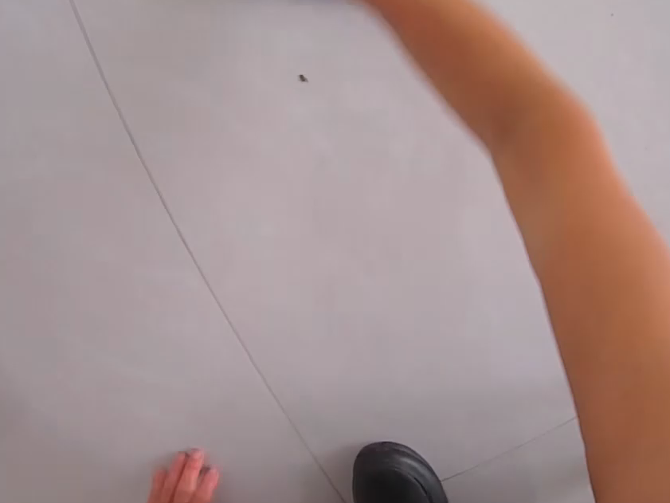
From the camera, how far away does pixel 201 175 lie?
400mm

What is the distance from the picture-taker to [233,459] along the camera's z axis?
46.5 centimetres

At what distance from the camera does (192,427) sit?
46.3cm

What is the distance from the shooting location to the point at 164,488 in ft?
1.43

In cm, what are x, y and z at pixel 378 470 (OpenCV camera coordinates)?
(4.1, 20.8, 43.1)

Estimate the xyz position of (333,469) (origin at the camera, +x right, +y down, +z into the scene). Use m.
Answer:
(-0.001, 0.224, 0.468)

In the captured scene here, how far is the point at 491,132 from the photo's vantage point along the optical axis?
0.795ft

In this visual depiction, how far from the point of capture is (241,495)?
0.47 metres

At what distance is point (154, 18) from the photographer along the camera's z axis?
0.36 meters

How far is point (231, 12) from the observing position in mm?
364

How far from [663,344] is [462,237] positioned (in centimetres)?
27.9

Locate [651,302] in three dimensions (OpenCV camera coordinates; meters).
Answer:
(0.117, 0.020, 0.153)

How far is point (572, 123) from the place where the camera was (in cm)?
19.4

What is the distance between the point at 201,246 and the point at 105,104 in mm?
155
